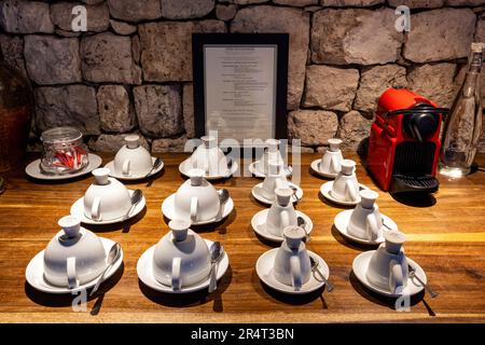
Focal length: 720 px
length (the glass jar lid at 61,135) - 0.10 m
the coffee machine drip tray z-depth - 1.54 m
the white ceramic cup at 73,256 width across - 0.10 m
